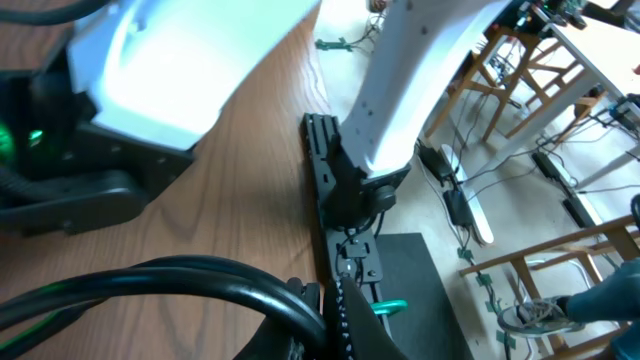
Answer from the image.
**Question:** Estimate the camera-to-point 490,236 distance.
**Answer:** 1.8 metres.

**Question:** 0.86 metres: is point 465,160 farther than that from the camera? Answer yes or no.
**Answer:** Yes.

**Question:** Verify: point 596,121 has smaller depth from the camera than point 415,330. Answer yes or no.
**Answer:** No.

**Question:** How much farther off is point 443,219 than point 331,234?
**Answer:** 1.3 metres.

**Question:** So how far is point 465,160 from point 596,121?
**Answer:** 1.4 metres.

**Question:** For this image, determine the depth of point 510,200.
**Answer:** 2.0 metres.

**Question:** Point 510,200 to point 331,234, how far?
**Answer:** 2.0 metres.

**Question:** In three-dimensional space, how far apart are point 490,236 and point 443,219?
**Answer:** 0.3 metres.

